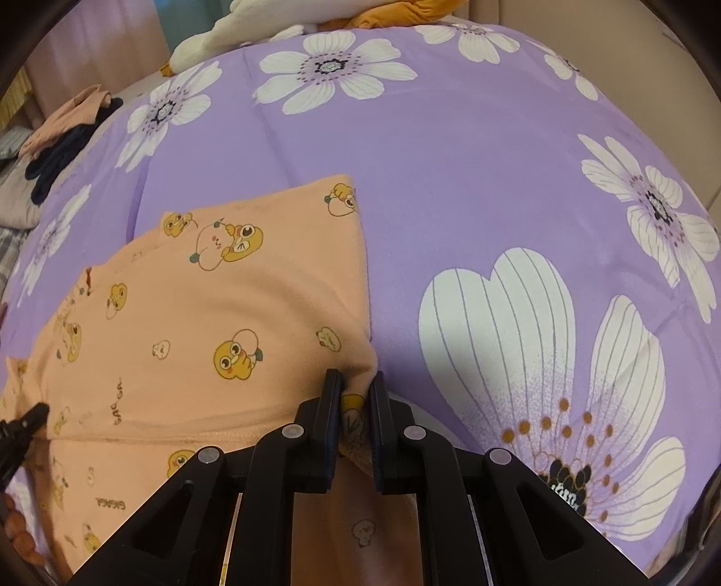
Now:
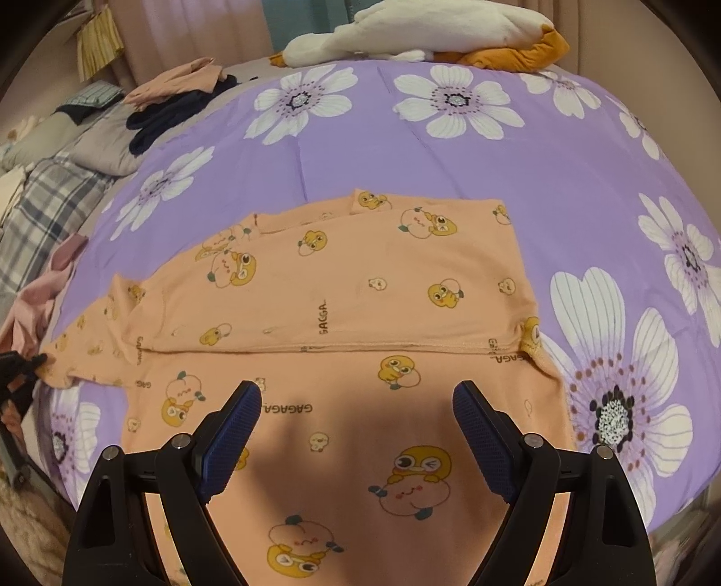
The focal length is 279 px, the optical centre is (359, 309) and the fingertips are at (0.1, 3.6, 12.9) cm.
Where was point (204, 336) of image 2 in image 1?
[56, 423]
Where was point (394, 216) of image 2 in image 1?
[189, 241]
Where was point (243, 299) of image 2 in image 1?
[74, 380]
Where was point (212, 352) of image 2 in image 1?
[64, 438]
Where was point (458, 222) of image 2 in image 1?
[267, 229]
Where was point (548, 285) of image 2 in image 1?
[418, 305]
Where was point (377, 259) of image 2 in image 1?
[165, 313]
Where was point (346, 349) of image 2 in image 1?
[136, 442]
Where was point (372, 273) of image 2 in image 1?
[158, 335]
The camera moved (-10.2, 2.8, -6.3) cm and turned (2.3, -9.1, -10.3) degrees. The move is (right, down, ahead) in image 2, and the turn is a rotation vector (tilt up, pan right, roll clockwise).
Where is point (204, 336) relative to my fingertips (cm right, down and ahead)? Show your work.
Match in image 1: (56, 423)
Lens distortion: too large to triangulate
Depth ≈ 19.7 cm
Right of the camera ≈ -12.4 cm
Down from the camera ≈ 2.1 cm
Offset = (right, down, depth) − fingertips = (-12.4, 2.1, 19.7) − (0.1, 3.6, 12.9) = (-12.5, -1.5, 6.8) cm
If I closed now, would that point be between the fingertips? no
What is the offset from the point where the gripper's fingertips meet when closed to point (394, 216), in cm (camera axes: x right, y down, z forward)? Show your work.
Match in image 1: (189, 241)
Lens distortion: too large to triangulate
Depth ≈ 22.9 cm
Right of the camera ≈ 3.0 cm
Down from the camera ≈ -8.0 cm
Offset = (right, down, depth) − fingertips = (3.0, -8.0, 22.9) − (0.1, 3.6, 12.9) = (2.9, -11.6, 10.0) cm
If I closed now, would that point be between the fingertips? no
